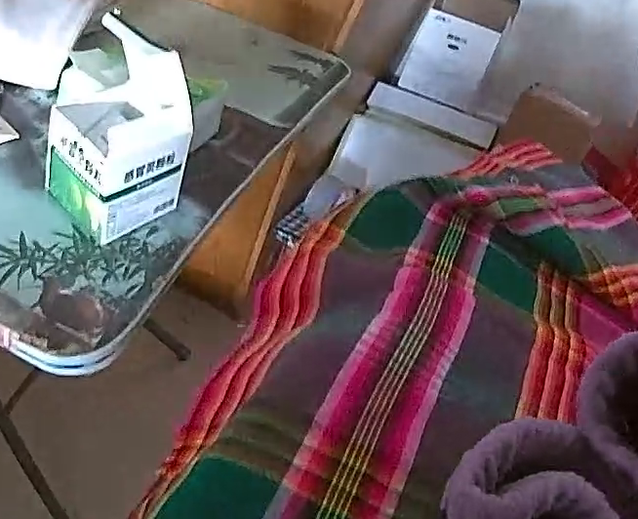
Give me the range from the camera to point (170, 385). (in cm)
97.9 cm.
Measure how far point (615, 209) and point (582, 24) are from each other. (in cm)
91.5 cm.
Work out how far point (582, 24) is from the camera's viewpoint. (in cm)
113.1 cm.
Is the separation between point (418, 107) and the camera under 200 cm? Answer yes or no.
Yes.
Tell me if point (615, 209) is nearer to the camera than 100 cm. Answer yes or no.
Yes.
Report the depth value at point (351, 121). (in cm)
118.3 cm.
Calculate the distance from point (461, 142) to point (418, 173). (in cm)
10.6 cm.
